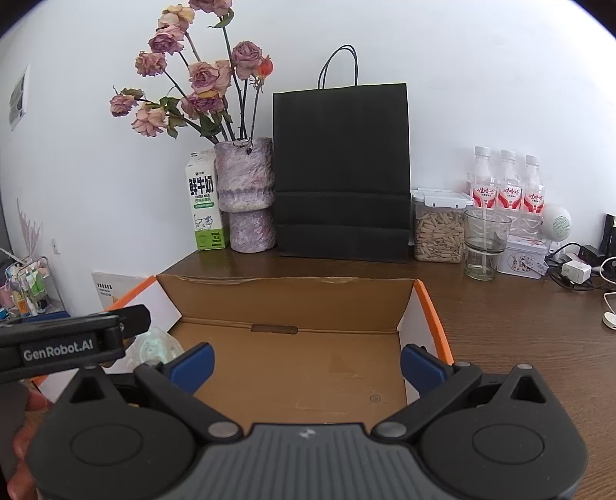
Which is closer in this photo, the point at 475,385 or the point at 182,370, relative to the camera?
the point at 475,385

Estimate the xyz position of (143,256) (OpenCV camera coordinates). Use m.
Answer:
(-0.572, -0.074, 0.874)

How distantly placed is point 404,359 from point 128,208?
3.231 ft

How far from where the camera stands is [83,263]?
3.373ft

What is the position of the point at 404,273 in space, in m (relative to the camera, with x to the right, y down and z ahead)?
(0.166, -0.008, 0.476)

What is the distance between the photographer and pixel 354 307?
317mm

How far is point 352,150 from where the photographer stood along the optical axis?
46.6 cm

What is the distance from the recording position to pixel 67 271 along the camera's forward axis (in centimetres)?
111.4

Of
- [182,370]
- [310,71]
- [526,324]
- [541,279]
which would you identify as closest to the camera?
[182,370]

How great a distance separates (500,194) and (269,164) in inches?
18.80

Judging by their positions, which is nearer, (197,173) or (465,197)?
(465,197)

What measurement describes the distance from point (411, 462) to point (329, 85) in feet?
2.07

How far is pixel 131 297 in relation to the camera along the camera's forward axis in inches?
11.78

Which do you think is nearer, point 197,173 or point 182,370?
point 182,370

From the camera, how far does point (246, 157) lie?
0.52 metres

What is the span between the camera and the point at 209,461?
0.144 ft

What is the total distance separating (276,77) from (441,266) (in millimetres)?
538

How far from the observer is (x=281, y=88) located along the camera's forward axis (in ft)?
1.76

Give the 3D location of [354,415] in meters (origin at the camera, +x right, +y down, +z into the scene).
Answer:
(0.039, 0.118, 0.223)

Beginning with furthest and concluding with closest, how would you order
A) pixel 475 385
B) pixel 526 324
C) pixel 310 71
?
pixel 310 71
pixel 526 324
pixel 475 385

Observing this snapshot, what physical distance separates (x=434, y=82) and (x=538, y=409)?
624 mm

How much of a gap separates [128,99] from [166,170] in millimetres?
281

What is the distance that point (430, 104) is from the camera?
0.47 metres
